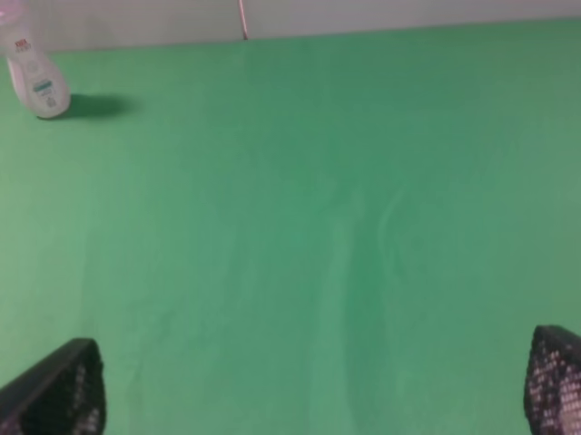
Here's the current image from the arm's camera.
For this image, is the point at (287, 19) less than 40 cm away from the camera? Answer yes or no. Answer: no
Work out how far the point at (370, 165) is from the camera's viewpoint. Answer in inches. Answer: 19.9 in
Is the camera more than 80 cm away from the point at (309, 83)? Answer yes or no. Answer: no
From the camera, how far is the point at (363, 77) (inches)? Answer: 23.3 in
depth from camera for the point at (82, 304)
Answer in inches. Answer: 16.7 in
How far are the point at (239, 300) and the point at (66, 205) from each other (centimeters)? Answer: 19.4 cm
